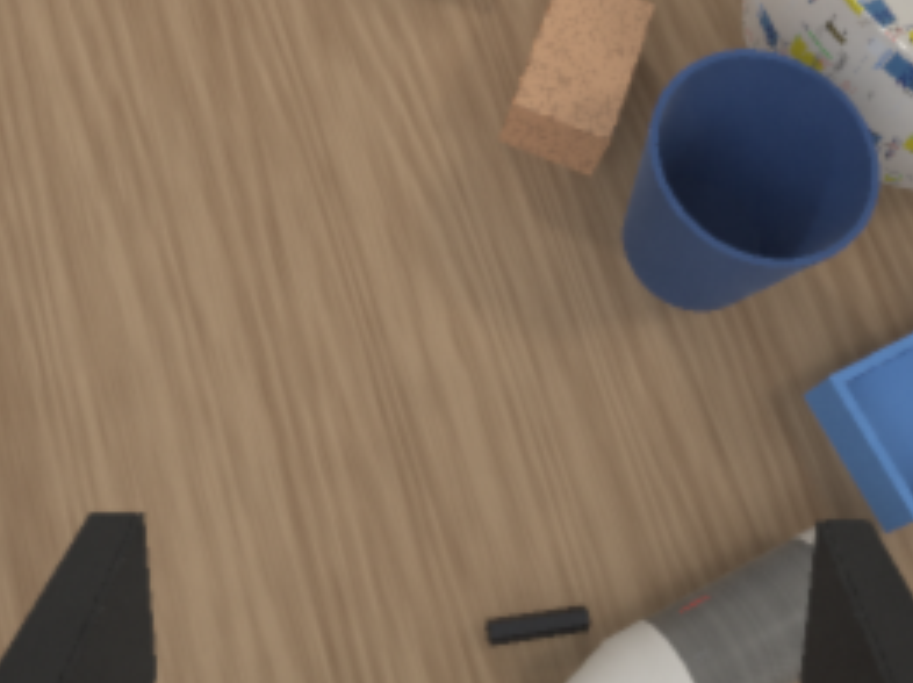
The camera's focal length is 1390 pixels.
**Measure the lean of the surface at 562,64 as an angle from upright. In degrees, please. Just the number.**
90

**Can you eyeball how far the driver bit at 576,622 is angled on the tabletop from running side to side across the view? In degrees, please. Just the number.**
9

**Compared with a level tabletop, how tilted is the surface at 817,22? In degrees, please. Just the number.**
83

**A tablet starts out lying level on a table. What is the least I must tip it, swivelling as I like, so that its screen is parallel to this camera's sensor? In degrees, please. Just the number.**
20

